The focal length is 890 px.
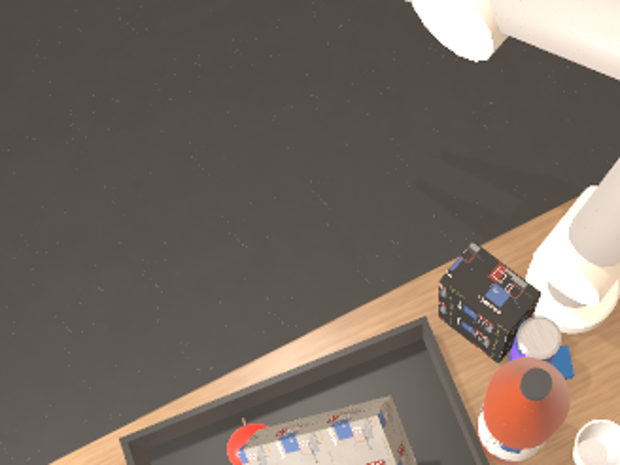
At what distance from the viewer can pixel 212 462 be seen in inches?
44.93

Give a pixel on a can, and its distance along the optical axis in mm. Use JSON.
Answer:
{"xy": [537, 339], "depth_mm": 1010}

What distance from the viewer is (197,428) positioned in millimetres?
1155

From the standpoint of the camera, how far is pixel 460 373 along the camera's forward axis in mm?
1142

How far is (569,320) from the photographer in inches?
43.78

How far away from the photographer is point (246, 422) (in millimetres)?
1154

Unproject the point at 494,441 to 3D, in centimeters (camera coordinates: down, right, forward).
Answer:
(23.8, 20.8, 97.3)

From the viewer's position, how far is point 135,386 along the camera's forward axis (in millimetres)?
1946

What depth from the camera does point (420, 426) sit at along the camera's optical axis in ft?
3.676

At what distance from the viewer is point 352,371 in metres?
1.159
